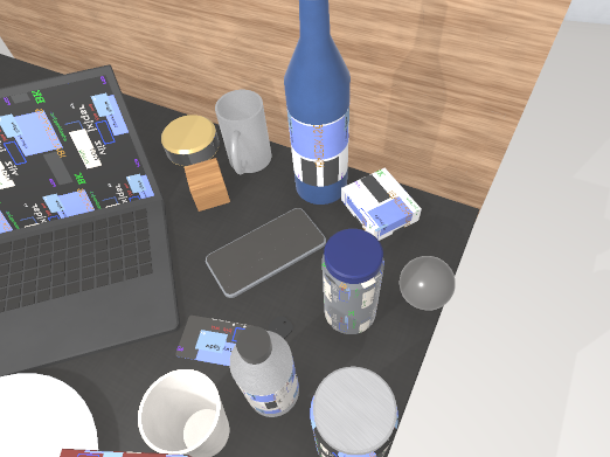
Please determine whether point 320,233 is closer to the camera than the bottle near 317,96.
a. Yes
b. No
b
Measure how much further back point 490,434 is relative to the cup near 184,415.
a. 44.1 centimeters
b. 81.0 centimeters
b
Does point 526,220 lie beyond 100 centimeters of the camera?
a. Yes
b. No
a
Compare the depth of the laptop near 41,230 and the card near 209,339; which is closer to the camera?
a. the laptop
b. the card
b
How far is point 316,304 from where the picture was taken?
a. 57.0 centimeters
b. 112.1 centimeters
a
